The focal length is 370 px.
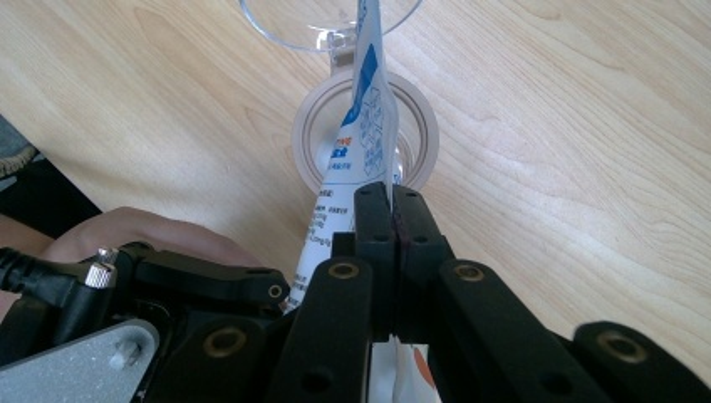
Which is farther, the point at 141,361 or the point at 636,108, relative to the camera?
the point at 636,108

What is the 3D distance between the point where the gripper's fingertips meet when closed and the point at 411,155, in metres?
0.094

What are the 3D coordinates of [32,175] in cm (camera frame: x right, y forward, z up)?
(-31.0, 34.8, 2.5)

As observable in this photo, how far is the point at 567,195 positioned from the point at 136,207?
34.1cm

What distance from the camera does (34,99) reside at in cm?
29.8

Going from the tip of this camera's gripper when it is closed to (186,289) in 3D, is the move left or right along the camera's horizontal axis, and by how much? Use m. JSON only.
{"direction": "left", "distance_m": 0.062}

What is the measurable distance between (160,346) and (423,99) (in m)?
0.162

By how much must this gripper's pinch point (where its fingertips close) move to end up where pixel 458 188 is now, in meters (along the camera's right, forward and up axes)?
(0.072, 0.172, 0.016)

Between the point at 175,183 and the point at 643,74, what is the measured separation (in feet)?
1.250

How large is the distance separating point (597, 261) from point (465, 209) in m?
0.109

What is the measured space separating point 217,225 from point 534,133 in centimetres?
26.0

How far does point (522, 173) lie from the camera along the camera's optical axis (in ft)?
0.932

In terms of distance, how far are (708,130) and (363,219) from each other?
33.7 cm

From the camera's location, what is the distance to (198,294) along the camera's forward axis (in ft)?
0.384

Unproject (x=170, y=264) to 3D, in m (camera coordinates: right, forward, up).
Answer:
(-0.058, 0.114, -0.020)

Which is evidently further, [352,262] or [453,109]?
[453,109]

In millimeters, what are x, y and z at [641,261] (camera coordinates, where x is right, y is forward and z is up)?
(221, 278, -46)

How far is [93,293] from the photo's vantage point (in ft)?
0.343

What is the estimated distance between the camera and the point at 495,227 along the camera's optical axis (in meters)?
0.283

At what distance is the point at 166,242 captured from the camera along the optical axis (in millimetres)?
168

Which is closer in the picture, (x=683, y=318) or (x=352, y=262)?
(x=352, y=262)

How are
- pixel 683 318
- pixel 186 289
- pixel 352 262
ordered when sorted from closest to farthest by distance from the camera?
pixel 352 262, pixel 186 289, pixel 683 318

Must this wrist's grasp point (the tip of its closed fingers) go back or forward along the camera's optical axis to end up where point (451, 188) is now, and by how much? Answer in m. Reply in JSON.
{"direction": "forward", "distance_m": 0.172}

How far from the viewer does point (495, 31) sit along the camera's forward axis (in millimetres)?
290

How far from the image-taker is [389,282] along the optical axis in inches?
3.31

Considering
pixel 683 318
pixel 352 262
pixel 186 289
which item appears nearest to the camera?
pixel 352 262

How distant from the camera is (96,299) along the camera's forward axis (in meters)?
0.105
